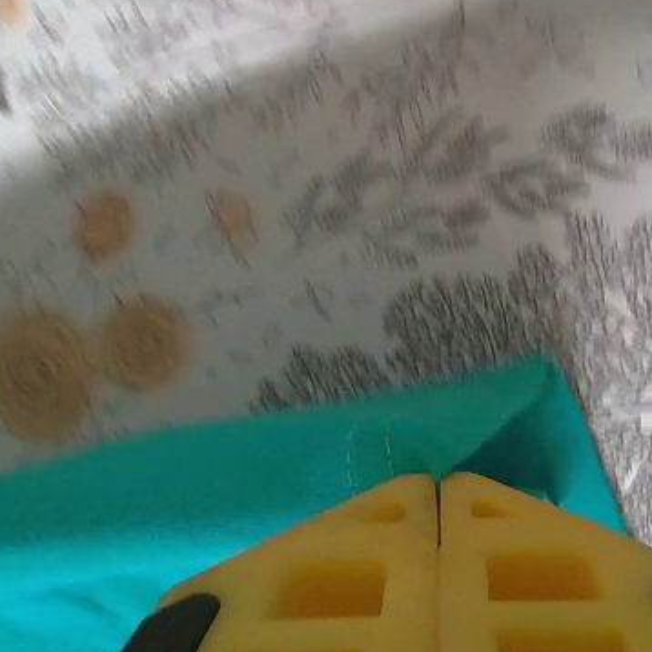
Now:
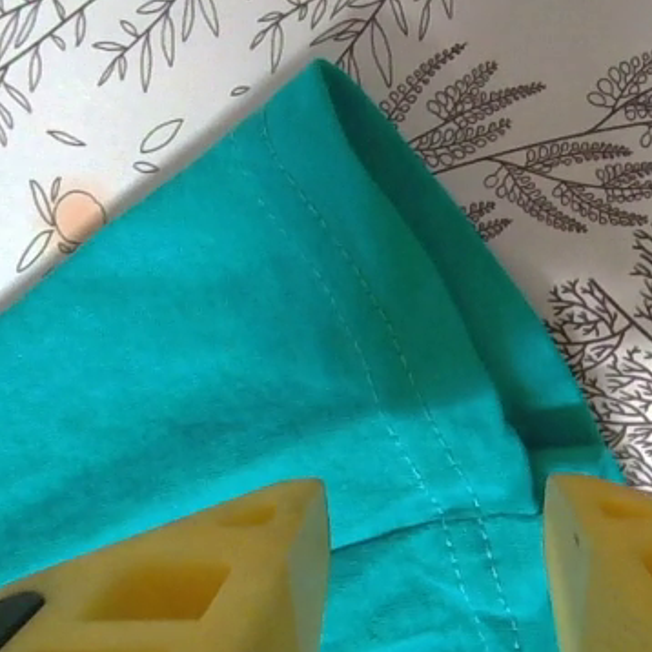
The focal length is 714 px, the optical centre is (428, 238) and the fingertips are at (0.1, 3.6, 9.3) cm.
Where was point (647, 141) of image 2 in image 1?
[570, 163]
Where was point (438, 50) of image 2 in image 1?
[449, 113]
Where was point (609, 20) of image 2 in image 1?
[546, 95]
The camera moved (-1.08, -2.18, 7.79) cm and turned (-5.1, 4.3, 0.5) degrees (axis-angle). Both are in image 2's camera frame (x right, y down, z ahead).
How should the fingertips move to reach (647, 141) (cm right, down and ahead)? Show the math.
In image 1: (570, 163)
Lens distortion: small
With the camera's turn undone = (570, 163) rotated by (5.1, -4.3, -0.5) degrees = (516, 98)
Disparity in x = 516 - 647 = -131 px
Pixels from centre = 516 - 428 = 88 px
Depth = (focal length * move right - pixels from centre * move ahead) / disparity = (714 * (-1.08) - 88 * 7.79) / (-131) = (-771.12 - 685.52) / (-131) = -1456.64 / (-131) = 11.1 cm
Right of the camera = (x - centre x) * depth / focal length = (647 - 428) * 11.1 / 714 = 3.4 cm
Down from the camera = (y - centre y) * depth / focal length = (141 - 238) * 11.1 / 714 = -1.5 cm
From the fingertips = (right, down, depth) - fingertips = (3.4, -1.5, 11.1) - (0.1, 3.6, 9.3) = (3.3, -5.1, 1.8) cm
Would closing now pinch that exact spot? no
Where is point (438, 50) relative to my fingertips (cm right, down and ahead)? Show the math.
In image 1: (449, 113)
Lens distortion: small
With the camera's turn undone = (449, 113) rotated by (5.1, -4.3, -0.5) degrees = (394, 46)
Disparity in x = 394 - 438 = -44 px
Pixels from centre = 394 - 428 = -34 px
Depth = (focal length * move right - pixels from centre * move ahead) / disparity = (714 * (-1.08) - (-34) * 7.79) / (-44) = (-771.12 - (-264.86)) / (-44) = -506.26 / (-44) = 11.5 cm
Right of the camera = (x - centre x) * depth / focal length = (438 - 428) * 11.5 / 714 = 0.2 cm
Down from the camera = (y - centre y) * depth / focal length = (50 - 238) * 11.5 / 714 = -3.0 cm
From the fingertips = (right, down, depth) - fingertips = (0.2, -3.0, 11.5) - (0.1, 3.6, 9.3) = (0.1, -6.6, 2.2) cm
Would closing now pinch that exact spot? no
